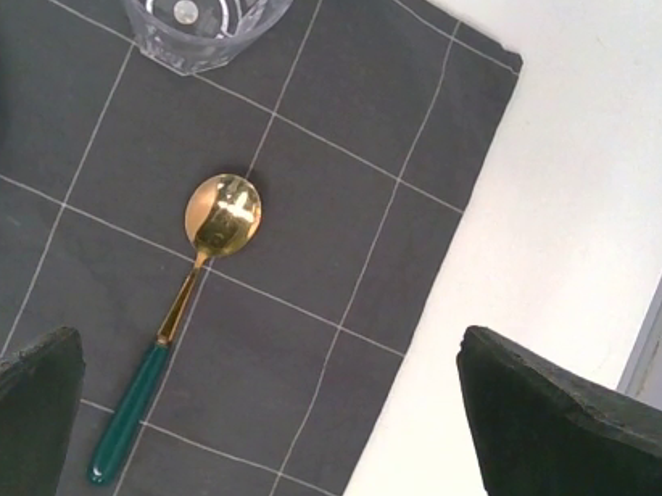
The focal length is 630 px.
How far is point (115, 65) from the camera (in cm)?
34.3
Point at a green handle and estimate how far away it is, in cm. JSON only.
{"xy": [113, 448], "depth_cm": 34.5}
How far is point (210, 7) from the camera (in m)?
0.352
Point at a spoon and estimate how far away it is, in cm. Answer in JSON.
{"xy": [224, 210], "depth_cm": 34.1}
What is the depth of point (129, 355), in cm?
35.1
